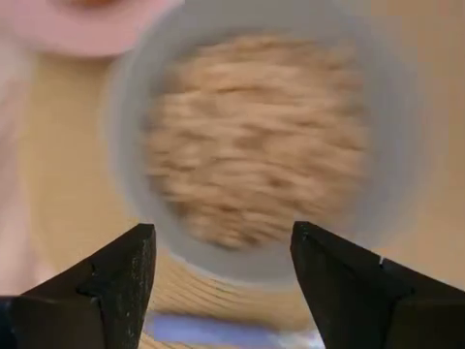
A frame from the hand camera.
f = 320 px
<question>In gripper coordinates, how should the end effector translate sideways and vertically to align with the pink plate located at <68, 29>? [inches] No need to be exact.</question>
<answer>4 in left; 3 in up.</answer>
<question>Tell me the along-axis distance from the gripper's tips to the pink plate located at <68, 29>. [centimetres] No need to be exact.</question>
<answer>Approximately 16 cm.</answer>
